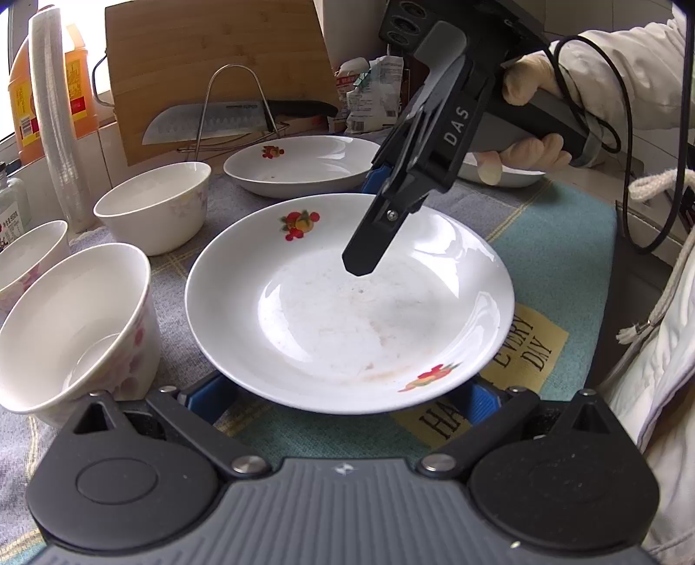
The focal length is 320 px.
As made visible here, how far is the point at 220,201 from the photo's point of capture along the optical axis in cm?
32.0

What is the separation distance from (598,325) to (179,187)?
37.6 centimetres

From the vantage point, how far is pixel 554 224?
29.0 cm

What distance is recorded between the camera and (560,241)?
0.262 metres

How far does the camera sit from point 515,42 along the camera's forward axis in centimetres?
12.4

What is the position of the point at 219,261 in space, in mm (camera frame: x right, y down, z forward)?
(-76, -18, 189)

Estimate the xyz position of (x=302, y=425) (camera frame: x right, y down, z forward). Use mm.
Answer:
(-18, 60, 137)

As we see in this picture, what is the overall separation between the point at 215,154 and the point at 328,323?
0.362 metres

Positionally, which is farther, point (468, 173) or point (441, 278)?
point (468, 173)

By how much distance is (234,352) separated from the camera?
0.461ft

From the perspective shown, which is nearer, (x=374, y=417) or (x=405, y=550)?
(x=405, y=550)

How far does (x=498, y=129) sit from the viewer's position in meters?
0.171

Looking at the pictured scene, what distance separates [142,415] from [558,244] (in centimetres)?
33.2

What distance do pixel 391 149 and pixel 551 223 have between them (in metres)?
0.199

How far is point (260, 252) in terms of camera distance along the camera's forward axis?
216 millimetres

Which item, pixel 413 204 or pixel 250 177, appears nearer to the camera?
pixel 413 204

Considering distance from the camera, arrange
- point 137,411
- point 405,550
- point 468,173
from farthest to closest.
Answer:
1. point 468,173
2. point 137,411
3. point 405,550

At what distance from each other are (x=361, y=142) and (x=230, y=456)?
39.3 cm

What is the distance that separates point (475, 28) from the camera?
0.121 metres

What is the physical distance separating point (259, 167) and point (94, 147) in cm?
26.0

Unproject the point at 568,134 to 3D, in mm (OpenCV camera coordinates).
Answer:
(158, -110, 168)

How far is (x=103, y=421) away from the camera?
74 mm

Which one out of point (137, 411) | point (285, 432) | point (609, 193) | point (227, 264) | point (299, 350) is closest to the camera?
point (137, 411)
